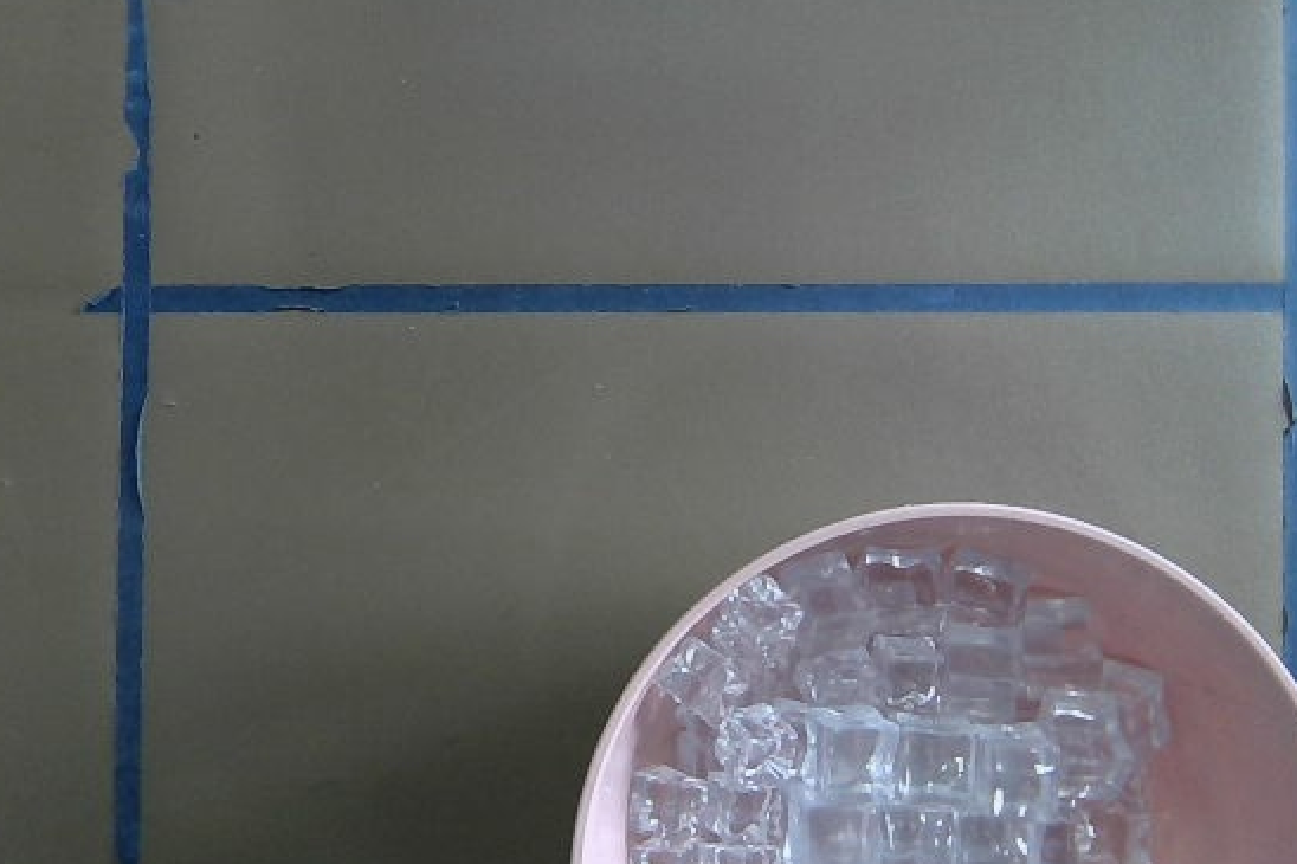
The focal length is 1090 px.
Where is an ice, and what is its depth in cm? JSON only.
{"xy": [917, 836], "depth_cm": 32.3}
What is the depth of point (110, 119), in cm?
39.0
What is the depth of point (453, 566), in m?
0.384
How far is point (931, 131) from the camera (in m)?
0.378
